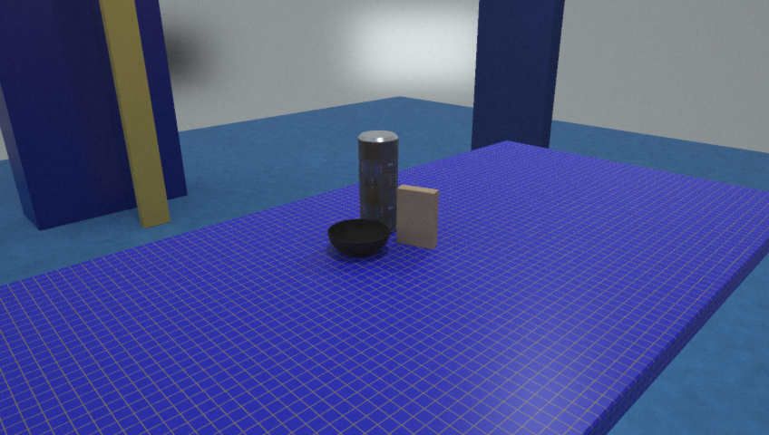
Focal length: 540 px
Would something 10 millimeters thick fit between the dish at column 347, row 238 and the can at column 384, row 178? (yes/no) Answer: no
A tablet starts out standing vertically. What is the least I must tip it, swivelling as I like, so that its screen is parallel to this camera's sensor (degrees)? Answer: 22
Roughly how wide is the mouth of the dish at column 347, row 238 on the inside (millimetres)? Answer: 76
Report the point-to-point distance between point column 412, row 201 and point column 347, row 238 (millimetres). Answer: 101
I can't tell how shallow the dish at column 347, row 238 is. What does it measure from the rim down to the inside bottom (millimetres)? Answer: 25
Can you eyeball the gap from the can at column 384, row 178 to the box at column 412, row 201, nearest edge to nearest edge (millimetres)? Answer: 20
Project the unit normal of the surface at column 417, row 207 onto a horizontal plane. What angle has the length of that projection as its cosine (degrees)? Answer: 0
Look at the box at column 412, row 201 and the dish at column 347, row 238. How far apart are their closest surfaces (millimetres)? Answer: 12
